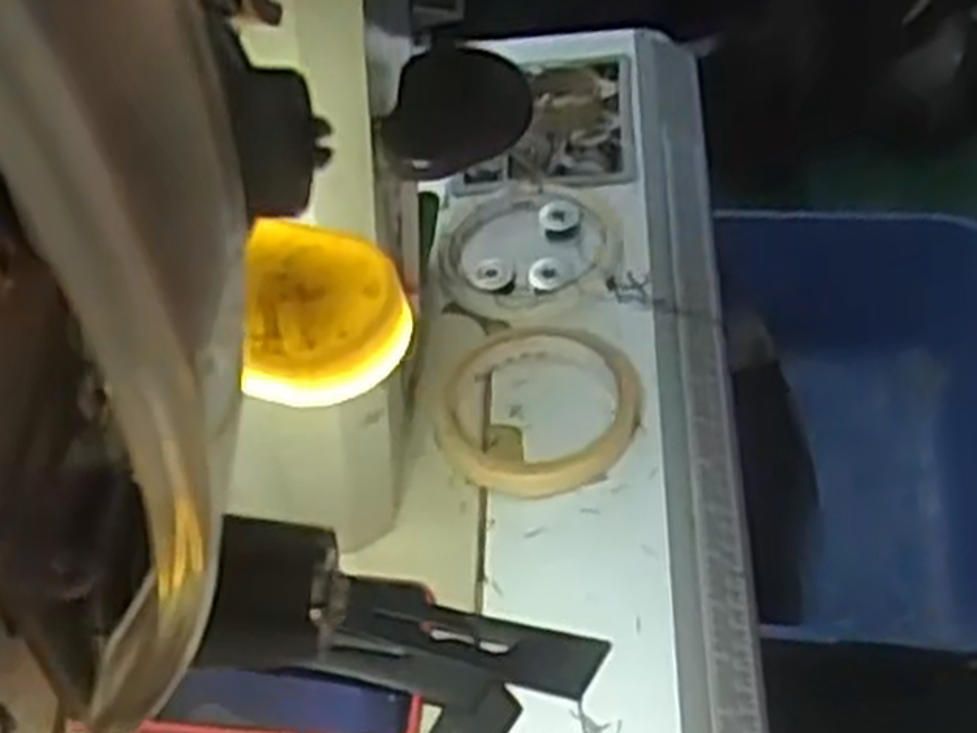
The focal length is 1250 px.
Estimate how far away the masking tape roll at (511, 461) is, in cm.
56.7
